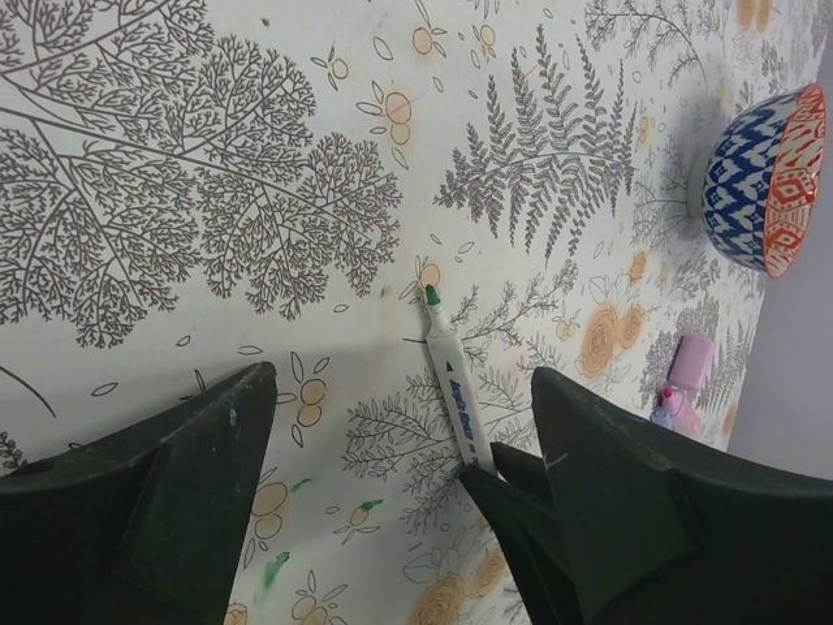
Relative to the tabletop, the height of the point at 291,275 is 0.0 in.
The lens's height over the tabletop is 5.2 in.
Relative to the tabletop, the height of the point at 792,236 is 2.0 in.
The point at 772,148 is 2.1 in above the tabletop.
